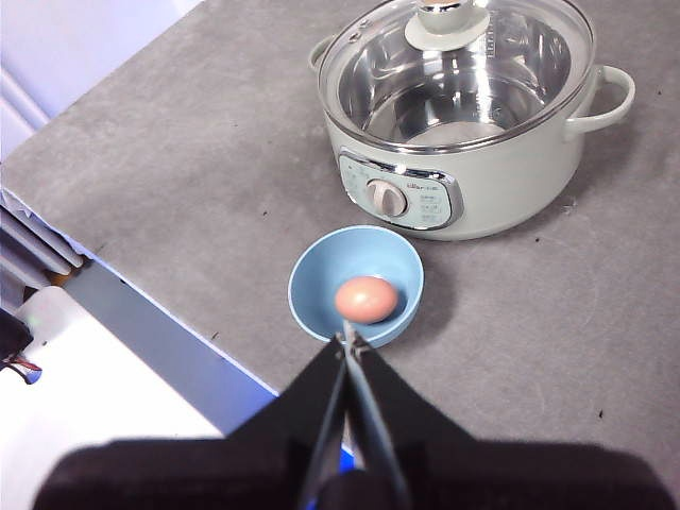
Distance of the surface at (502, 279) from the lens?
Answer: Estimated at 44.3 cm.
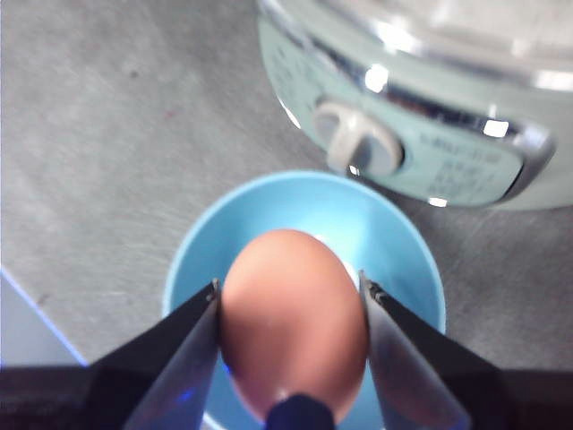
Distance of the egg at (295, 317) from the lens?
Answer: Estimated at 10.6 cm.
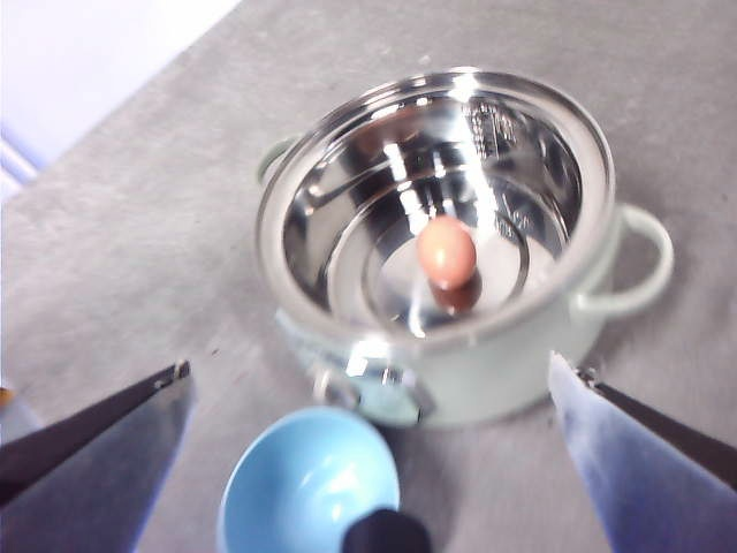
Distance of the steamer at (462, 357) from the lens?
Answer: Estimated at 28.1 cm.
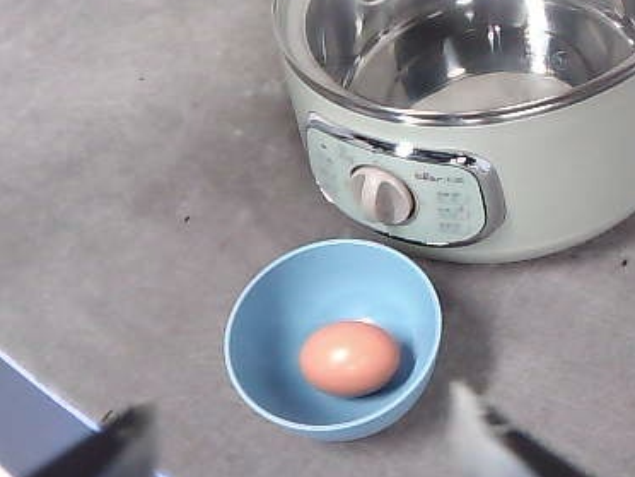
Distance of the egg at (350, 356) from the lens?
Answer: Estimated at 42.0 cm.
